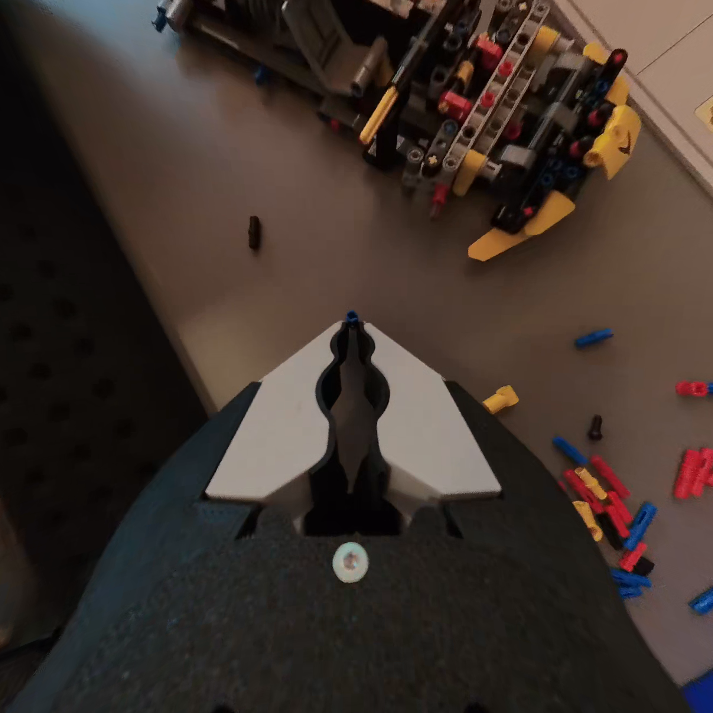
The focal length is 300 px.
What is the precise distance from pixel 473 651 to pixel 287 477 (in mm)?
43

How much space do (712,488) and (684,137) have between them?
0.177 meters

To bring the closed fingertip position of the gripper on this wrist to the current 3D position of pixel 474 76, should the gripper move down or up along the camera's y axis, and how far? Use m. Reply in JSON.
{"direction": "up", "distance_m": 0.118}

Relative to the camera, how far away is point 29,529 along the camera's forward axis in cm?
13.9

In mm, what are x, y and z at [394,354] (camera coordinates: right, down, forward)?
(14, -1, 109)

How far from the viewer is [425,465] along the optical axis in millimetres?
70

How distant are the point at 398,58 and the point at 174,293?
0.160 meters

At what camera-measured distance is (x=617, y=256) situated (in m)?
0.153

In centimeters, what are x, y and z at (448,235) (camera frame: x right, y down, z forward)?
(4.8, -6.3, 15.7)

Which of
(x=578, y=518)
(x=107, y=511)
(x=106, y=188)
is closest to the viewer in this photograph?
(x=578, y=518)

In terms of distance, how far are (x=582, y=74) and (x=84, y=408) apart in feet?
0.887

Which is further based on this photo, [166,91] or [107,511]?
[166,91]

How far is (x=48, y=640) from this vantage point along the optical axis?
0.199 meters

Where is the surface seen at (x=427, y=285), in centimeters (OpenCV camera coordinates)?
(3.7, -3.8, 15.7)

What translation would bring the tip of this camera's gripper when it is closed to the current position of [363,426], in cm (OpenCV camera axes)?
(0.5, 5.2, 0.3)

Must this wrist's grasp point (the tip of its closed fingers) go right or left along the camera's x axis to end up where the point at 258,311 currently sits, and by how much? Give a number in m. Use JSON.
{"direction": "left", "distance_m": 0.052}

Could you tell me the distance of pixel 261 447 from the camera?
0.243ft

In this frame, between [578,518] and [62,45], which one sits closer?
[578,518]

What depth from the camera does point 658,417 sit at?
0.149 m

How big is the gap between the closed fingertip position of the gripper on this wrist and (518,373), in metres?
0.087

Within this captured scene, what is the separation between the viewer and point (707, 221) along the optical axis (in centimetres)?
15.2

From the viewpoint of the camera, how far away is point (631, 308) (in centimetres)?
15.2

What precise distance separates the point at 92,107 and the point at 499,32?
21.5 cm

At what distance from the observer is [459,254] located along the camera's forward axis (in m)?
0.157

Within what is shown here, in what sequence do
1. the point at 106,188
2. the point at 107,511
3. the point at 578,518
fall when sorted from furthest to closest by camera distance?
the point at 106,188, the point at 107,511, the point at 578,518

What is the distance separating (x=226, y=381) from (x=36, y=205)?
12.4cm
